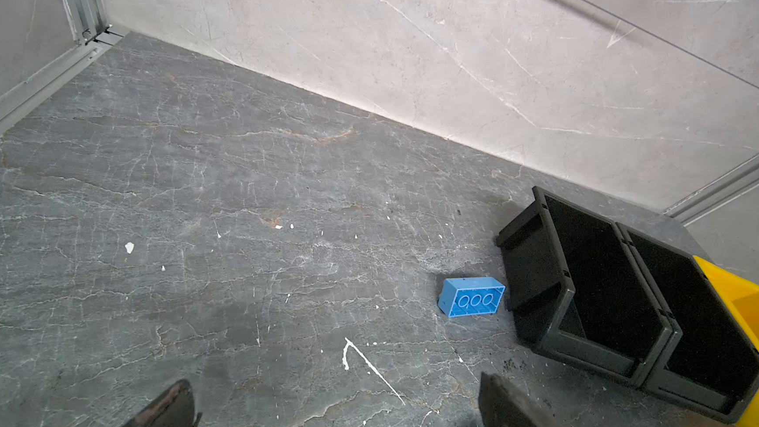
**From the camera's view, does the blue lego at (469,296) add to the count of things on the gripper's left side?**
no

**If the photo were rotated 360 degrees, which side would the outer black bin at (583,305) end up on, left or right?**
right

